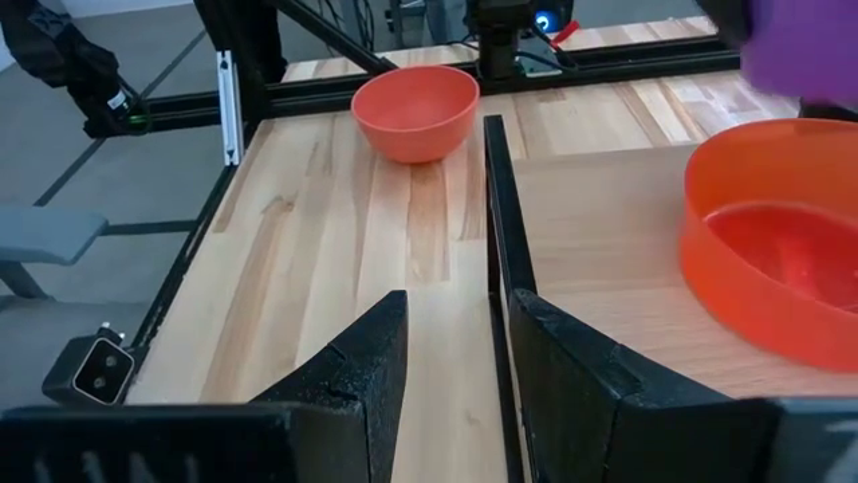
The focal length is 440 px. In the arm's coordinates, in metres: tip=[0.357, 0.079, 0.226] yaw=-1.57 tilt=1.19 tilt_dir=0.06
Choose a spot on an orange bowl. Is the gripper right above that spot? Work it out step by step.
Orange bowl: at (770, 232)
Spot straight below the gripper: below the picture
Offset right in the picture ≈ 0.150 m
Offset up in the picture ≈ 0.095 m
Picture right, in the arm's axes = (cos(yaw), sin(yaw)) = (cos(-1.57), sin(-1.57)) = (0.001, -1.000)
Picture up, in the arm's axes = (-sin(yaw), cos(yaw)) = (1.000, 0.001)
Move = offset right × picture right + offset up × picture up = 0.150 × (0.001, -1.000) + 0.095 × (1.000, 0.001) = (0.095, -0.150) m
New position = tip + move = (0.357, 0.079) + (0.095, -0.150) = (0.452, -0.071) m
Length of the move = √(0.095² + (-0.150)²) = 0.178 m
Lined up (within 0.02 m)? 0.178 ≥ 0.02, so no
